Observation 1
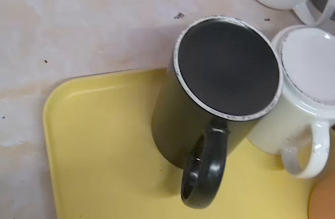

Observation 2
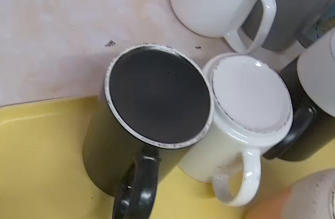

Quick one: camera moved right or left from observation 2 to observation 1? left
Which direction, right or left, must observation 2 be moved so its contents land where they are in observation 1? right
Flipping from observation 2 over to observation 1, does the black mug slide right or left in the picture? right
